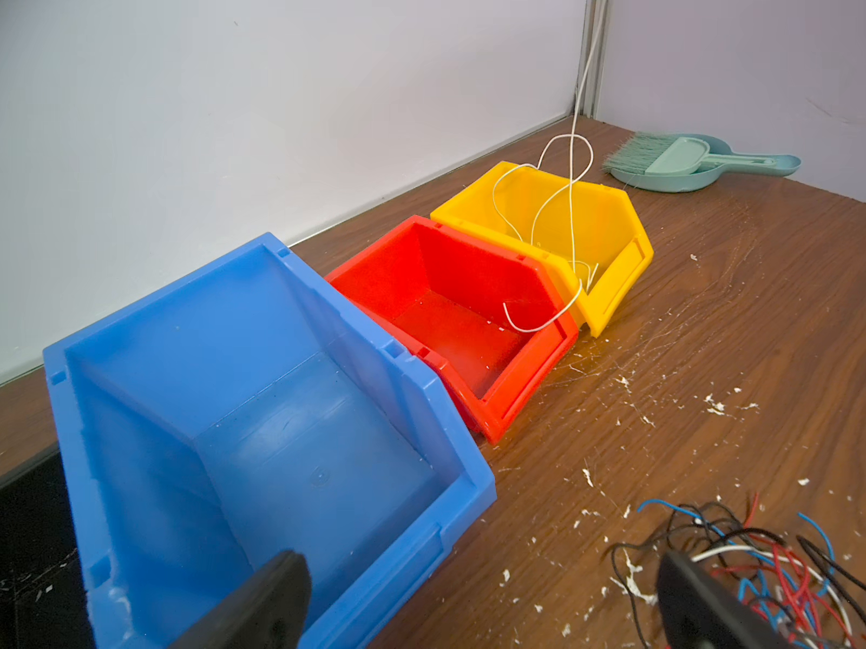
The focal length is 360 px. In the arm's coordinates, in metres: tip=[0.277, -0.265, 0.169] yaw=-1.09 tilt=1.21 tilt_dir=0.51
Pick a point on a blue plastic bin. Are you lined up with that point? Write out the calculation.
Blue plastic bin: pixel (257, 429)
Spot straight below the gripper: (496, 642)
Error right in the image ≈ -0.197 m
Error up in the image ≈ 0.138 m
Image right, in the arm's axes = (cos(yaw), sin(yaw)) = (cos(-1.09), sin(-1.09)) = (0.462, -0.887)
Image up, in the arm's axes = (-sin(yaw), cos(yaw)) = (0.887, 0.462)
Move = error right * image right + error up * image up = -0.197 * (0.462, -0.887) + 0.138 * (0.887, 0.462) = (0.031, 0.238) m
Goal = tip + move = (0.277, -0.265) + (0.031, 0.238) = (0.308, -0.027) m
Length of the move = sqrt(0.031^2 + 0.238^2) = 0.240 m
Lined up (within 0.02 m)? 0.240 >= 0.02, so no
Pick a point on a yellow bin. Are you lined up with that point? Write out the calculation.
Yellow bin: pixel (611, 237)
Spot straight below the gripper: (496, 642)
Error right in the image ≈ 0.128 m
Error up in the image ≈ 0.297 m
Image right, in the arm's axes = (cos(yaw), sin(yaw)) = (cos(-1.09), sin(-1.09)) = (0.462, -0.887)
Image up, in the arm's axes = (-sin(yaw), cos(yaw)) = (0.887, 0.462)
Move = error right * image right + error up * image up = 0.128 * (0.462, -0.887) + 0.297 * (0.887, 0.462) = (0.323, 0.024) m
Goal = tip + move = (0.277, -0.265) + (0.323, 0.024) = (0.600, -0.241) m
Length of the move = sqrt(0.323^2 + 0.024^2) = 0.324 m
Lined up (within 0.02 m)? 0.324 >= 0.02, so no
